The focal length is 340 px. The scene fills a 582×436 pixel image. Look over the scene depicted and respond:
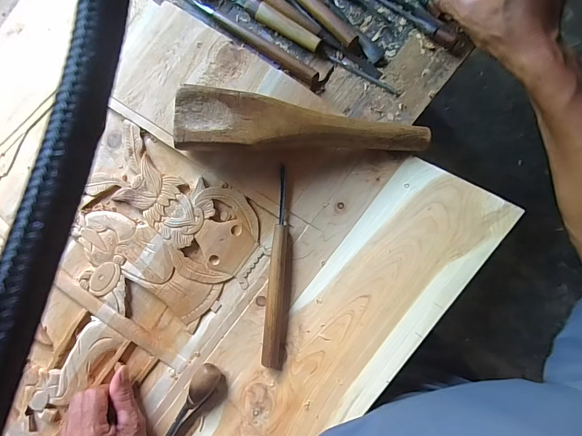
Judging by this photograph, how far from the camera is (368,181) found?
0.404m

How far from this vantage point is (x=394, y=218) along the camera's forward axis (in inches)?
15.43

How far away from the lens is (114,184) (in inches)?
15.12

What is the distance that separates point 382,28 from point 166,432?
57.0cm

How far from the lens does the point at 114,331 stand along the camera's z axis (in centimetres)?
38.8

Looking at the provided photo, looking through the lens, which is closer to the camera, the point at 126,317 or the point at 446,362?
the point at 126,317

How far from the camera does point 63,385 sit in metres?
0.386

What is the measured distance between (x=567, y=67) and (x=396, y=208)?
0.206 metres

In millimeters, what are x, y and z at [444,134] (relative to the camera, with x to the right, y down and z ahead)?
(388, -212, 890)

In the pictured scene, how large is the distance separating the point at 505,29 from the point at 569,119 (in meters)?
0.110

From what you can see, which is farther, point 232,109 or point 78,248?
point 78,248

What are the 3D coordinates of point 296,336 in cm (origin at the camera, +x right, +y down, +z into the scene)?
(0.6, 13.7, 39.1)

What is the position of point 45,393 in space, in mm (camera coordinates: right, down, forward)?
(-295, 211, 385)

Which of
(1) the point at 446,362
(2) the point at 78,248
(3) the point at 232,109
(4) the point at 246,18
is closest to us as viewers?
(3) the point at 232,109

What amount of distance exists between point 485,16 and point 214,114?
0.303 meters

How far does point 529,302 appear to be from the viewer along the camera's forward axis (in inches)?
33.80

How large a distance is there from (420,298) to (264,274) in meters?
0.175

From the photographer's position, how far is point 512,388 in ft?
0.869

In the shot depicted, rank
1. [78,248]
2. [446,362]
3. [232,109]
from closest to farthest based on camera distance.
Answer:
[232,109] < [78,248] < [446,362]

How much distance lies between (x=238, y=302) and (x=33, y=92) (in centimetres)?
37.2

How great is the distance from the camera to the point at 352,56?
1.442 ft

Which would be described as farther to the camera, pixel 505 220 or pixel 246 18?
pixel 246 18

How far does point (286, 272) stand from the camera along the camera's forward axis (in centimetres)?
39.7
